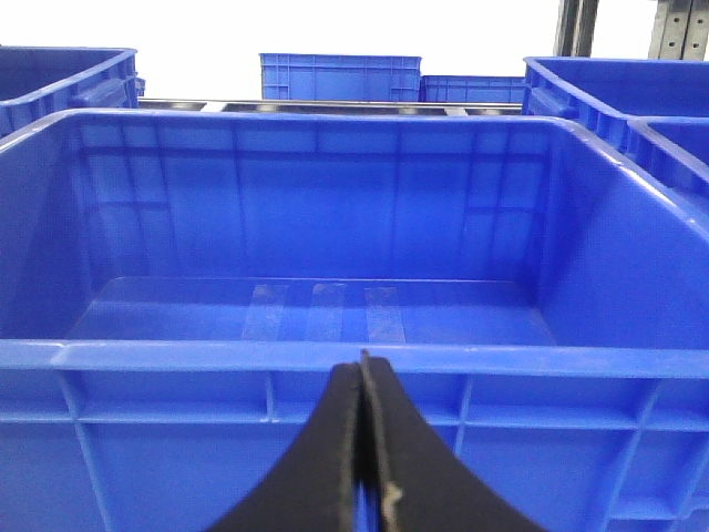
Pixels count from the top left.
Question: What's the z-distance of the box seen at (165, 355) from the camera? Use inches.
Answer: The box seen at (165, 355) sits about 7 in away.

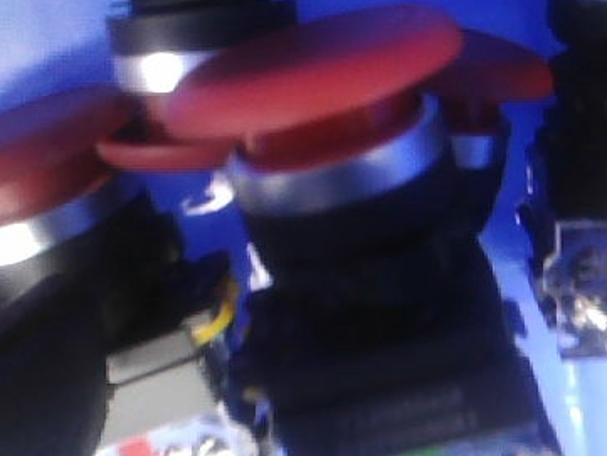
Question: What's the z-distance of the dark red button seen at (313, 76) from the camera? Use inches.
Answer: The dark red button seen at (313, 76) sits about 4 in away.

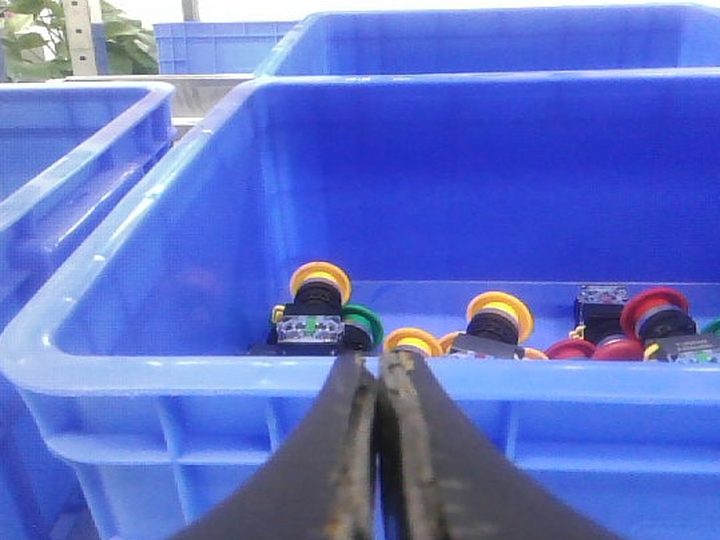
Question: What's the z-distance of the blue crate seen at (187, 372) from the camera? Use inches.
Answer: The blue crate seen at (187, 372) sits about 7 in away.

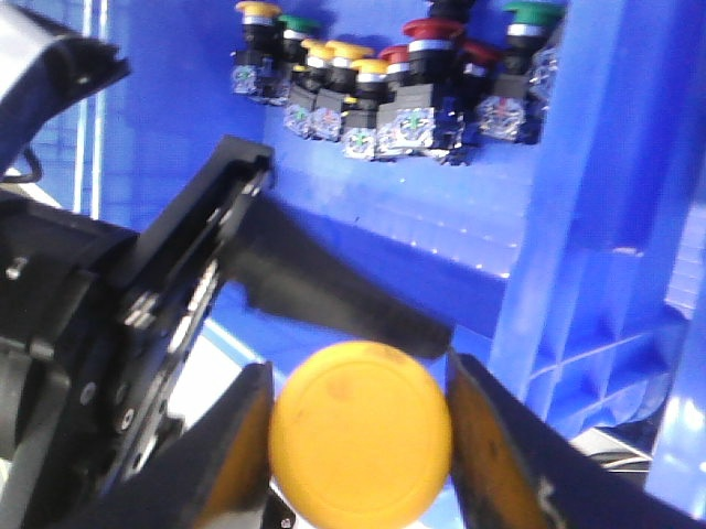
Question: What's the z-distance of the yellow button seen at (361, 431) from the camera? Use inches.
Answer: The yellow button seen at (361, 431) sits about 4 in away.

